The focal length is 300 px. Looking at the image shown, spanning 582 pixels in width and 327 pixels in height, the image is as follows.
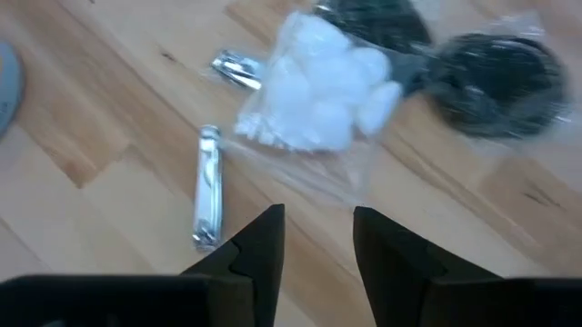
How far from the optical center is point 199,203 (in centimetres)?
18.0

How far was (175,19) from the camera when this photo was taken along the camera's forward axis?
0.697ft

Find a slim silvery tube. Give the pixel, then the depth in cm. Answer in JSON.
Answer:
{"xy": [207, 199], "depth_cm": 18.0}

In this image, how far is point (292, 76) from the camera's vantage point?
17.1cm

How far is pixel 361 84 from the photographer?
17.5 centimetres

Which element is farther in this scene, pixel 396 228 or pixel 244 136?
pixel 244 136

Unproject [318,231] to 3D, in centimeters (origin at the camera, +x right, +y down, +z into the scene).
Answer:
(1.7, 4.2, 18.5)

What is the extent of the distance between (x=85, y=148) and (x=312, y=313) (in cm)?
17.9

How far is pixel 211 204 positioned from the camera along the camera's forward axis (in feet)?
0.590

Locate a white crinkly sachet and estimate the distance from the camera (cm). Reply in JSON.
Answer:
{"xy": [314, 86], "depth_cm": 17.1}

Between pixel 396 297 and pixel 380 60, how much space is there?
5.72 inches

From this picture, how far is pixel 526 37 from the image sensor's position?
0.214m

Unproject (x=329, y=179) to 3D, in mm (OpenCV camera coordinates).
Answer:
(25, 10, 192)

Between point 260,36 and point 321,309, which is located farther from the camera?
point 260,36

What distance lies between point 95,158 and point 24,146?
0.048 metres

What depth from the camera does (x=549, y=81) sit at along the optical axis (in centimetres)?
19.7

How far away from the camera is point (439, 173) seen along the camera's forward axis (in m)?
0.194

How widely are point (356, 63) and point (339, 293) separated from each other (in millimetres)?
139

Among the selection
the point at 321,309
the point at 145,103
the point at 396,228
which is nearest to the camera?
the point at 396,228
